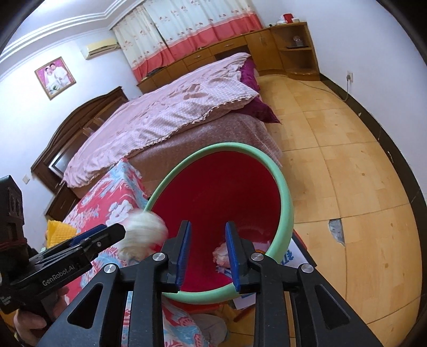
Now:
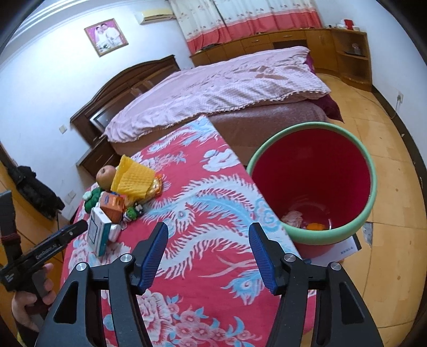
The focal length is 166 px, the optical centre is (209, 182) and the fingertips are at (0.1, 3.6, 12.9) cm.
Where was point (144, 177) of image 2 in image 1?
[67, 238]
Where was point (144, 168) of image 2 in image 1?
[67, 228]
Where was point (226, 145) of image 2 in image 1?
[125, 195]
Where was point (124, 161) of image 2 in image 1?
[51, 225]
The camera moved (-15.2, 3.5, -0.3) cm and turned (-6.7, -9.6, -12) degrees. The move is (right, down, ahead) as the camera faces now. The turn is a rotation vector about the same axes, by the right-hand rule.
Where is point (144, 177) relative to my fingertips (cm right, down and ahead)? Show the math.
Same point in image 1: (67, 238)
Lens distortion: too large to triangulate
Depth: about 30.8 cm
Right of the camera: about -13.0 cm
Down from the camera: about -1.0 cm
From the fingertips = (right, down, depth) - fingertips = (-13.0, -1.0, 30.8) - (0.1, 3.6, 12.9) = (-13.1, -4.6, 17.9) cm
Between the fingers? no
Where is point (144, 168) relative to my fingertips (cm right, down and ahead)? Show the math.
Same point in image 1: (67, 228)
Lens distortion: too large to triangulate
Depth: about 31.9 cm
Right of the camera: about -13.4 cm
Down from the camera: about -2.9 cm
From the fingertips = (right, down, depth) - fingertips = (-13.4, -2.9, 31.9) - (0.1, 3.6, 12.9) = (-13.5, -6.5, 19.0) cm
Between the fingers? no
